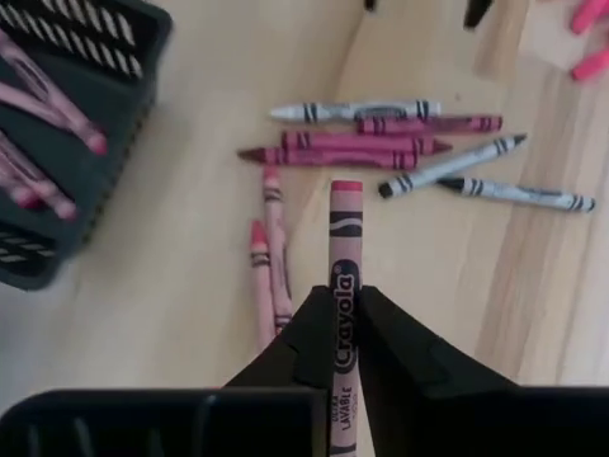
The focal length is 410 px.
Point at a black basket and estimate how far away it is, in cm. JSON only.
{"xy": [93, 39], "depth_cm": 17.9}
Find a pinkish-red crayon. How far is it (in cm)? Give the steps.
Location: (296, 140)
Edge pixels: (282, 139), (450, 147)
Size in the image = √((450 − 282)² + (147 − 139)²) = 168 px
Actual size ≈ 9.1 cm
Depth = focal length × actual size / size in the image = 410 × 9.1 / 168 = 22.2 cm
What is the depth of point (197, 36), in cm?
21.1
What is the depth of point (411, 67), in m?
0.228
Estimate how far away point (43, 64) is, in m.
0.196
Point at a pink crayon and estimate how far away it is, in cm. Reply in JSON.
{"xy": [46, 89], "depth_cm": 18.7}
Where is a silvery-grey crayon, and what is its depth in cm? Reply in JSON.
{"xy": [420, 178], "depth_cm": 21.3}
